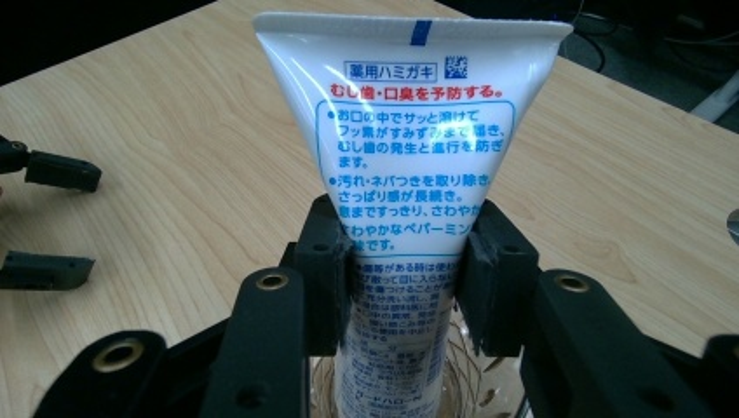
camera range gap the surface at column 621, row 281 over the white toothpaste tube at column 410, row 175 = 0.143 m.
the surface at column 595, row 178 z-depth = 0.267 m.
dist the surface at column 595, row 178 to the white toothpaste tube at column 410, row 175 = 0.243 m.
